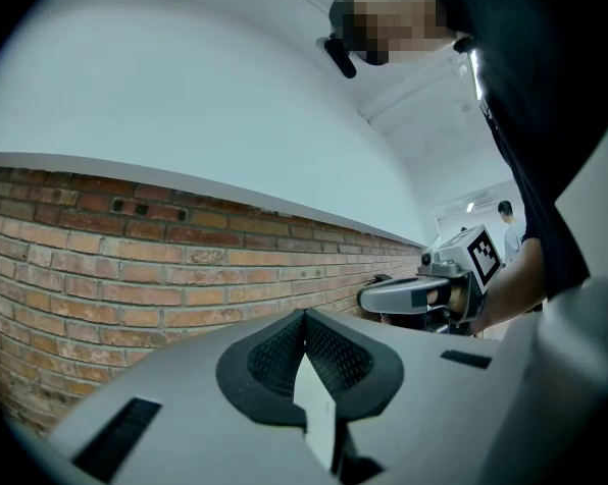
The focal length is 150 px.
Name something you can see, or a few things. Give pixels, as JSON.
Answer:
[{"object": "brick wall", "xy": [131, 273]}]

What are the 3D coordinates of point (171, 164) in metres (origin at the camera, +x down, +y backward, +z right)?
(-0.175, -0.260, -0.300)

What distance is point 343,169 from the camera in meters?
0.73

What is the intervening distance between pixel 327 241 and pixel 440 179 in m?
2.90

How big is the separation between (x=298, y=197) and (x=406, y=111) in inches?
91.67

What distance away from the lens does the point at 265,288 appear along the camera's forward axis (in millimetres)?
513

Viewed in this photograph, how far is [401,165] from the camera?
2.00 metres

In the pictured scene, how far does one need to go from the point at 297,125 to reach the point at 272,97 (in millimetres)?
174

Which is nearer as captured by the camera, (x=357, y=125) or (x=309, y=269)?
(x=309, y=269)

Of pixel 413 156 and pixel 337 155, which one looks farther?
pixel 413 156

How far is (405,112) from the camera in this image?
1.47 metres

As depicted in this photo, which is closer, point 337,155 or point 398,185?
point 337,155

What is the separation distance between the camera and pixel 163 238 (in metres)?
0.34

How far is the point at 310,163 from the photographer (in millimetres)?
568

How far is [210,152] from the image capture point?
1.062ft

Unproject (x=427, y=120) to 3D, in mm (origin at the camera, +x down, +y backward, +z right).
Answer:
(-1784, -1530, 1845)

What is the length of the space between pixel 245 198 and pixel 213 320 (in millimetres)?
376

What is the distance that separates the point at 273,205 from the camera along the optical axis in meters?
0.49
